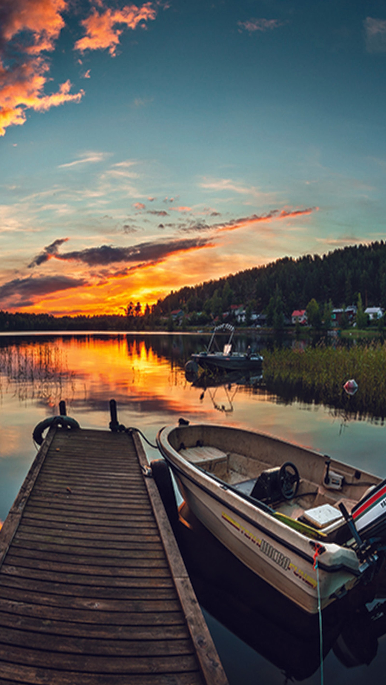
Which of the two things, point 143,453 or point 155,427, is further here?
point 155,427

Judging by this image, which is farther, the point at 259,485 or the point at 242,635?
the point at 259,485

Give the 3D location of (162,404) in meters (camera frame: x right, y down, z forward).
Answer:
(-1.70, 3.47, 21.56)

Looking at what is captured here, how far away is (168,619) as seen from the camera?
3.97m

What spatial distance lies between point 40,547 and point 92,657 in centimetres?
200

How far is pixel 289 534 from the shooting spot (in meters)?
4.75

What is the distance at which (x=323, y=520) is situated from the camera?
5523mm

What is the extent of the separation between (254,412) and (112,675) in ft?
55.3

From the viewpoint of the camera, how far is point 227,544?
20.5ft

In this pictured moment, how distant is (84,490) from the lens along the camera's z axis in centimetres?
712

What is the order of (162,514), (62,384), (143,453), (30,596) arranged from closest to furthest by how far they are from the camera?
(30,596) < (162,514) < (143,453) < (62,384)

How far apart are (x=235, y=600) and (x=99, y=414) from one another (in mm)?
13599

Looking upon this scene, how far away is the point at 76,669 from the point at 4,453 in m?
11.0

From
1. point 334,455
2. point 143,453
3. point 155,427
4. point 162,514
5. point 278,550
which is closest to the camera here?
point 278,550

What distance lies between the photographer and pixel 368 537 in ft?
15.9

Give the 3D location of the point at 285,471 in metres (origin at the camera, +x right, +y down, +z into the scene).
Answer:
(1.66, 2.31, 6.92)

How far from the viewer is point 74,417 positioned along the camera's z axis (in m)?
17.6

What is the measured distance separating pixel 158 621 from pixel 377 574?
154 inches

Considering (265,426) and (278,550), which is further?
(265,426)

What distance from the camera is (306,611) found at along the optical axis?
190 inches

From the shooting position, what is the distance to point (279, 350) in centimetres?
4297

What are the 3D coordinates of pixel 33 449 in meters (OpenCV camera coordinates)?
(-5.50, 3.70, 13.35)

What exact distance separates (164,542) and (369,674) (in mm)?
2899
